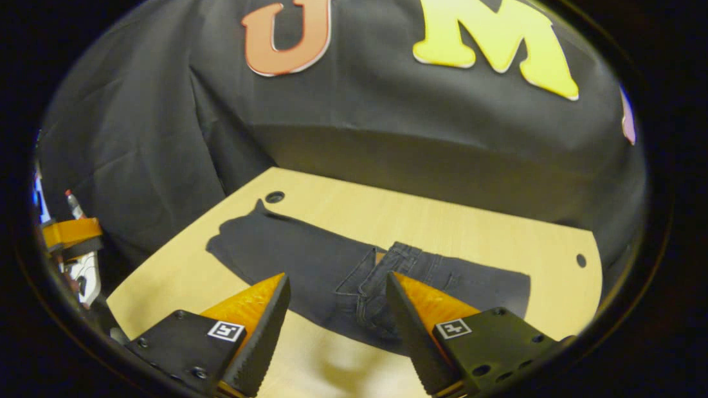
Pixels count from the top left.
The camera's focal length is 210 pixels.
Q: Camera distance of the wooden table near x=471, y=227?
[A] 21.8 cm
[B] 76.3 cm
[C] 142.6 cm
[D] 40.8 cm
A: D
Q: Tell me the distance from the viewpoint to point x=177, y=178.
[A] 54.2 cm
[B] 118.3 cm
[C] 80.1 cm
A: A
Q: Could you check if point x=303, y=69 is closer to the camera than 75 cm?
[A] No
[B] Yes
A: B
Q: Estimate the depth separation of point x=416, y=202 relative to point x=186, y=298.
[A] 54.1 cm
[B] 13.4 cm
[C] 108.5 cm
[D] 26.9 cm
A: D
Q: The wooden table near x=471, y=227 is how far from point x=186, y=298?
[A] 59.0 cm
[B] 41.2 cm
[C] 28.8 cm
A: A
